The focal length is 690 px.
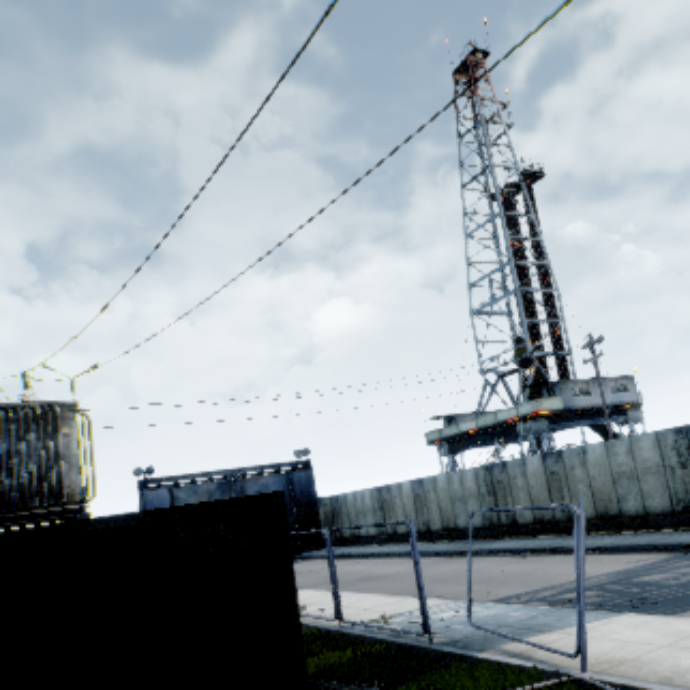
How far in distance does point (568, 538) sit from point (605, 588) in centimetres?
1072

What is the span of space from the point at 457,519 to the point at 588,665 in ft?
83.8

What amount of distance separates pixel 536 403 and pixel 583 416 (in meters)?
7.13

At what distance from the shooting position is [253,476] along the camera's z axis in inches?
1793

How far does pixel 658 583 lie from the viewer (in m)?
14.3

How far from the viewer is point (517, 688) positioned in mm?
8108

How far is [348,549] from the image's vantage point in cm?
4147

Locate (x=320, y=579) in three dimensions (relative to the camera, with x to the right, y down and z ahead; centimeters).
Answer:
(-84, 991, 2842)

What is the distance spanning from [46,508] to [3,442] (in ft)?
6.49

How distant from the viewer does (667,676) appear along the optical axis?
25.1ft

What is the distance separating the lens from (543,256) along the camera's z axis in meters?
51.0

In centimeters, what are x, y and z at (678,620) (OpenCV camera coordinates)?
(532, 441, 1011)

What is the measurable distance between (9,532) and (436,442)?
43.2m

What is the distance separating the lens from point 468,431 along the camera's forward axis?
46.9 metres

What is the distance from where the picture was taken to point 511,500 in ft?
98.3

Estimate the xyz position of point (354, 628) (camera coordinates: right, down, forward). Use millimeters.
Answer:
(298, 6202, 14602)

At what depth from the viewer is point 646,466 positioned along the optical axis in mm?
23228

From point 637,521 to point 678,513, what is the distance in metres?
1.82
